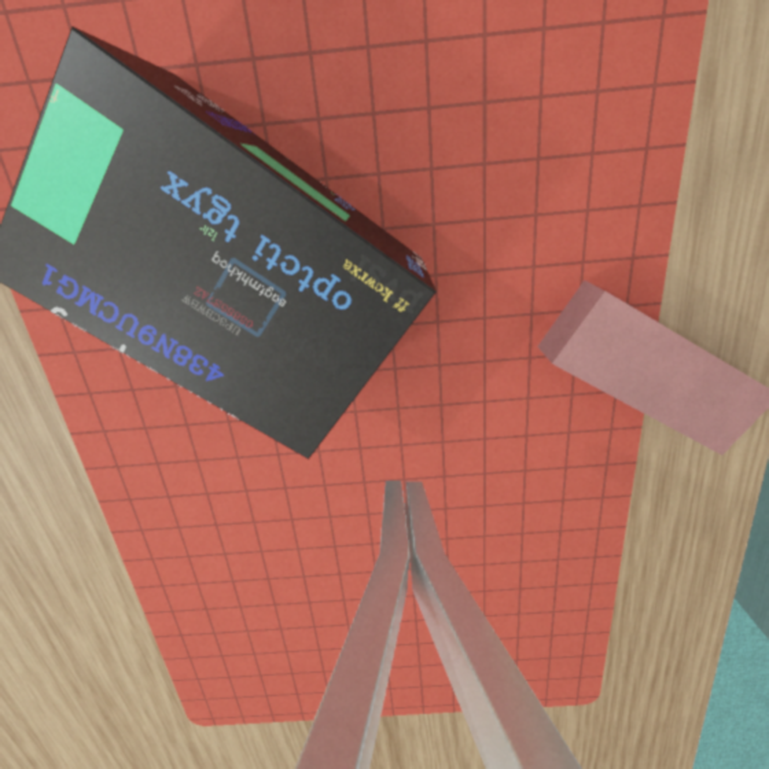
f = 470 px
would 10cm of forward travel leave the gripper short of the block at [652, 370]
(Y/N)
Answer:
N
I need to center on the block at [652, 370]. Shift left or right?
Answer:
right
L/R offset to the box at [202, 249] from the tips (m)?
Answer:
left by 0.058m
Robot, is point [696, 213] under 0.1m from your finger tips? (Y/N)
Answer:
N
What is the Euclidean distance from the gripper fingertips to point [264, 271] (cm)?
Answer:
7.9cm
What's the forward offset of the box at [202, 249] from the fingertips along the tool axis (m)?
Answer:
0.044m
